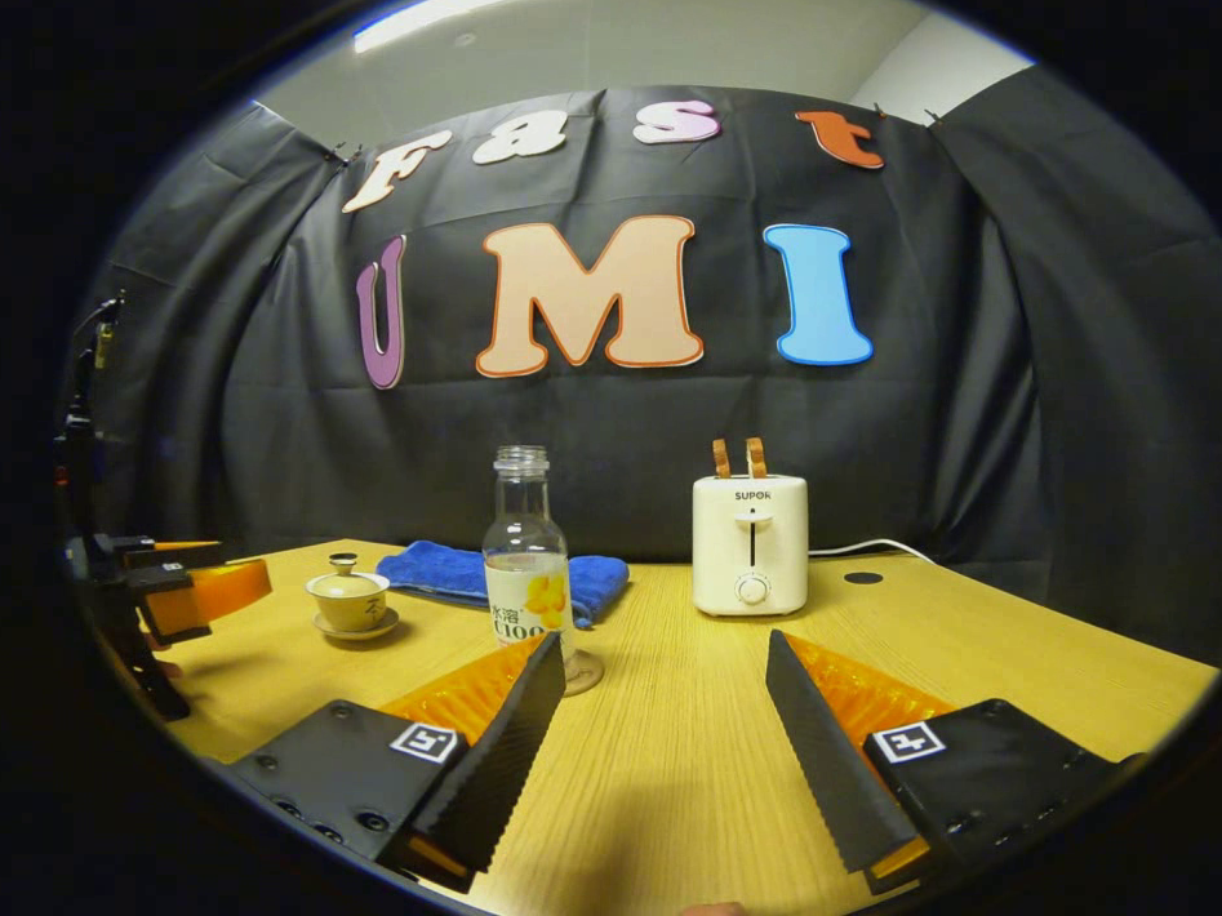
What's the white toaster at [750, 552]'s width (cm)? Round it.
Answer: It's about 13 cm across.
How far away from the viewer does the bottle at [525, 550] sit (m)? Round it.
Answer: I'd estimate 0.28 m.
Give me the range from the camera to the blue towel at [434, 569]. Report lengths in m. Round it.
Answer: I'd say 0.47 m.
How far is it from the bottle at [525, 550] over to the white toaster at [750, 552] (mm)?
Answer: My estimate is 246 mm.
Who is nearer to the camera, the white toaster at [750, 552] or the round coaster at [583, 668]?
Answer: That would be the round coaster.
